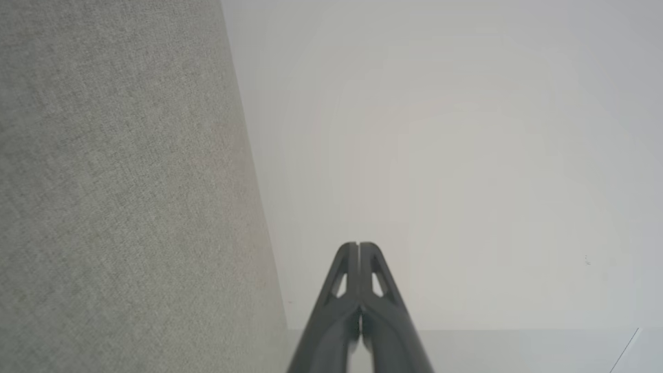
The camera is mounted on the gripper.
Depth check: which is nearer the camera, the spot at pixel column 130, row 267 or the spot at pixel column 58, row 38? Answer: The spot at pixel column 58, row 38.
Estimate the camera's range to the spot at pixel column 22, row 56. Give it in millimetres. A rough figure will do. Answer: 143mm.
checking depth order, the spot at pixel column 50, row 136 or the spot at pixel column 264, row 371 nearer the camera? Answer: The spot at pixel column 50, row 136.
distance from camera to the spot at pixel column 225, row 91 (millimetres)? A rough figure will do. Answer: 338mm.
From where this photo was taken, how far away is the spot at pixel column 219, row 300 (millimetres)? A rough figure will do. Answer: 301mm.
